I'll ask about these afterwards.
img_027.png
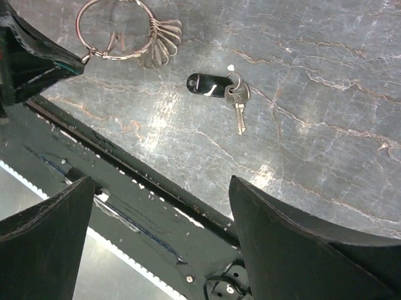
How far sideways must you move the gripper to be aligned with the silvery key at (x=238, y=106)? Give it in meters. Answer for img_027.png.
right: 0.081 m
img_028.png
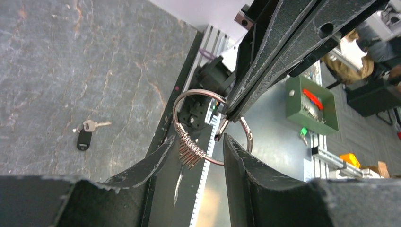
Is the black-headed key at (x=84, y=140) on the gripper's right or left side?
left
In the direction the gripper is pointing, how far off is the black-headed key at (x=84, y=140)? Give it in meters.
around 0.135 m
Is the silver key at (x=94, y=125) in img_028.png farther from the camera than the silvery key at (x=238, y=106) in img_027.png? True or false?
true
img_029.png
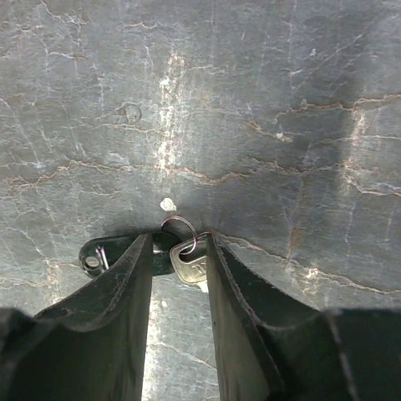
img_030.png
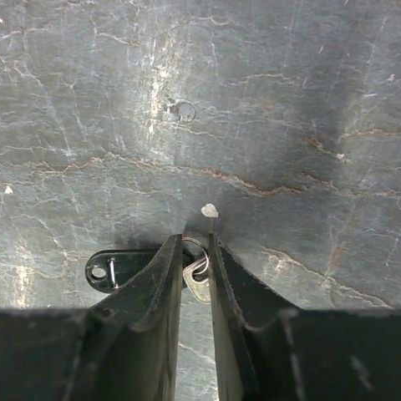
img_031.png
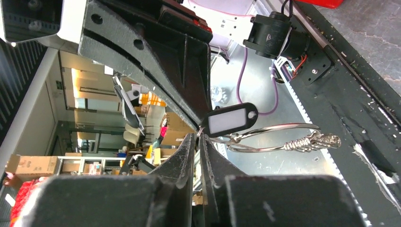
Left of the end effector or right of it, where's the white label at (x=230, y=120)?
right
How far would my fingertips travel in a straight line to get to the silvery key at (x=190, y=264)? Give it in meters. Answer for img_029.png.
around 0.014 m
